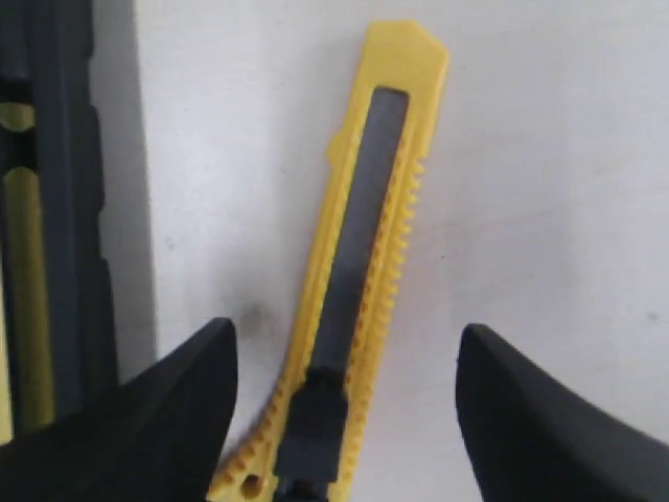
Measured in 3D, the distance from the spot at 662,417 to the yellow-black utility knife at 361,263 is 93 mm.
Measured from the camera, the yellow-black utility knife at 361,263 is 133 mm away.
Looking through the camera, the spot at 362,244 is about 133 mm away.
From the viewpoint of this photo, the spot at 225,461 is 139 mm away.
